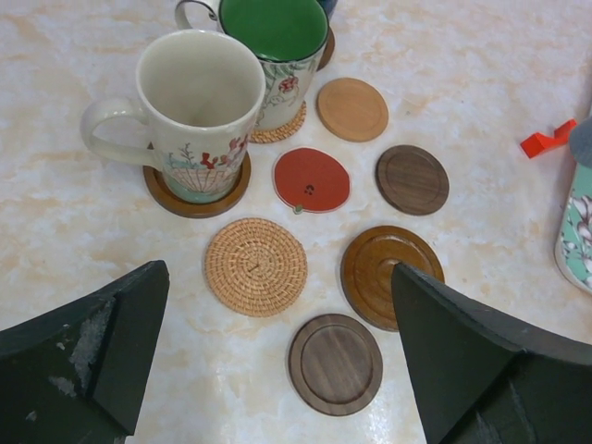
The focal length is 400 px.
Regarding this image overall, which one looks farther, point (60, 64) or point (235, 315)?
point (60, 64)

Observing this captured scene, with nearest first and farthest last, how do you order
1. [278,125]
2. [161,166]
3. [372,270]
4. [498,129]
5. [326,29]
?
1. [161,166]
2. [326,29]
3. [372,270]
4. [278,125]
5. [498,129]

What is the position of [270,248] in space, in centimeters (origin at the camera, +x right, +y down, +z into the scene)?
(-2.6, 2.6, 39.7)

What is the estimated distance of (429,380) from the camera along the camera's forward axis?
0.113 metres

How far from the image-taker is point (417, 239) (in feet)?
1.422

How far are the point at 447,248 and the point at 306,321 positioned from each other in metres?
0.183

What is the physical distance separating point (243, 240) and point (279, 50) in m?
0.185

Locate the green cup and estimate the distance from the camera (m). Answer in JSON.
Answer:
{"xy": [274, 28], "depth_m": 0.386}

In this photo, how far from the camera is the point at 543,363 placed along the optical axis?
66mm

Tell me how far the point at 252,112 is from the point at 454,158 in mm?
314

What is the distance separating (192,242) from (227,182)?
7.0cm

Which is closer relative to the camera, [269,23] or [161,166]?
[161,166]

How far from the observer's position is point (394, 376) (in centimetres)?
38.4

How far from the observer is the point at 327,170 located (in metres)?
0.450

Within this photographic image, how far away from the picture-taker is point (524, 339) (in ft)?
0.268

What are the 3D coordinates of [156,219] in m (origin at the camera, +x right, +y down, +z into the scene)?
(-0.137, -0.002, 0.387)

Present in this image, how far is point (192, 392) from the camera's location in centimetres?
33.9

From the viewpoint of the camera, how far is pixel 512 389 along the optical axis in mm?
74
